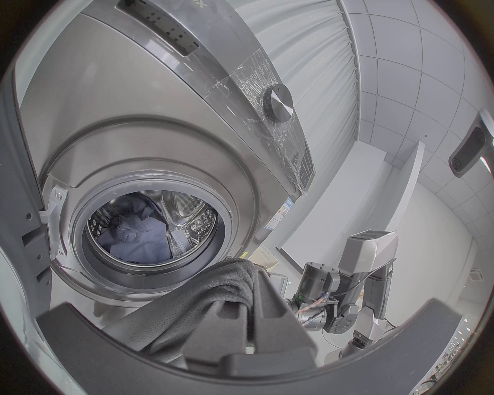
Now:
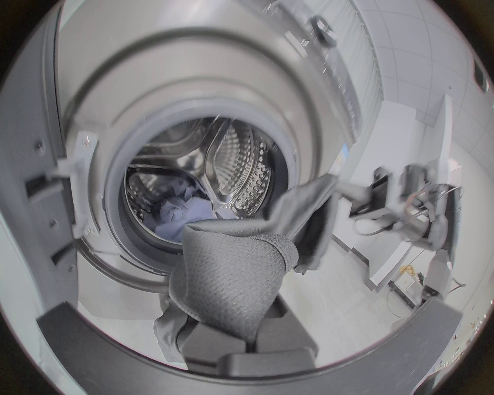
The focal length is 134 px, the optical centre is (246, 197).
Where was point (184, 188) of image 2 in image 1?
[143, 207]
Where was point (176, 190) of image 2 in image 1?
[135, 207]
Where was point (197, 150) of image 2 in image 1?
hidden
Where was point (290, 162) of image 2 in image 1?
[224, 219]
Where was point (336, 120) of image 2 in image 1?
[279, 183]
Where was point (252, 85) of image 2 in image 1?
[192, 162]
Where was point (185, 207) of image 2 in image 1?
[140, 226]
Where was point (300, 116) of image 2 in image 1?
[238, 183]
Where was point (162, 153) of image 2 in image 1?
hidden
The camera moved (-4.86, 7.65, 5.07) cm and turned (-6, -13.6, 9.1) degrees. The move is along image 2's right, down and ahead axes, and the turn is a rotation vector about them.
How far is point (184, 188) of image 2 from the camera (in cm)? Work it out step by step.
In image 1: (143, 207)
Lens distortion: too large to triangulate
Estimated depth ≈ 48.1 cm
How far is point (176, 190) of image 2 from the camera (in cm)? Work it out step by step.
In image 1: (135, 207)
Lens distortion: too large to triangulate
Estimated depth ≈ 47.1 cm
